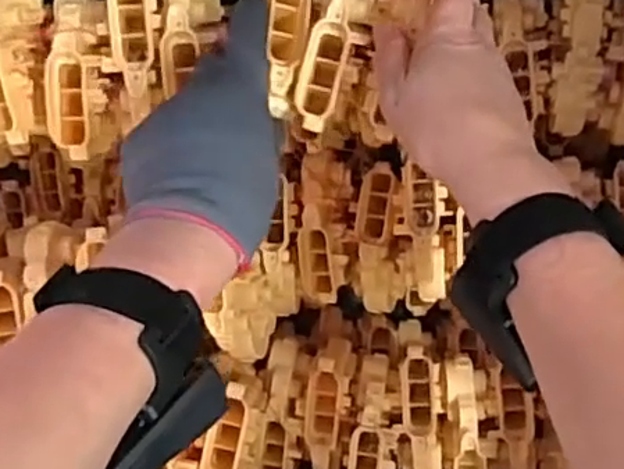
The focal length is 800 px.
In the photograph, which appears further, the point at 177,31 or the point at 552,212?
the point at 177,31

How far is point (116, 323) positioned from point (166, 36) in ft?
0.678

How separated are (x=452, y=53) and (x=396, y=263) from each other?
8.07 inches

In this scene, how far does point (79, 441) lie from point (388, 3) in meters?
0.305

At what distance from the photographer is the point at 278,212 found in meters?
0.542

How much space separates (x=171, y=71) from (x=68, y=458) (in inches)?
9.80

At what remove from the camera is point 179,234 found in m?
0.346

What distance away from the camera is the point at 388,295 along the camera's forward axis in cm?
56.5

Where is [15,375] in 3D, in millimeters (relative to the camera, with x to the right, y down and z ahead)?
(-106, 50, 287)

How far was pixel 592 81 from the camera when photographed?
1.640 feet

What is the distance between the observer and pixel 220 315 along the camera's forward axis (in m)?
0.487

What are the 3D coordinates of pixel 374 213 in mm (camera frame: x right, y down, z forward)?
(44, -14, 559)

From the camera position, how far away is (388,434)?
54.2 centimetres

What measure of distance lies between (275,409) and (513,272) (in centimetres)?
25.0

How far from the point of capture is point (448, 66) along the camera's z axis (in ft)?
1.262

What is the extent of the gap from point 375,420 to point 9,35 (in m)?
0.333

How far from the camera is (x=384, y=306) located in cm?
56.6

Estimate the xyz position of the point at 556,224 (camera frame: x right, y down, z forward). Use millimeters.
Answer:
(106, -4, 343)

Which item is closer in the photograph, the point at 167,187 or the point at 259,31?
the point at 167,187

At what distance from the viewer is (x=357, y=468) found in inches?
21.95

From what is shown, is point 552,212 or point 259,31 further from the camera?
point 259,31
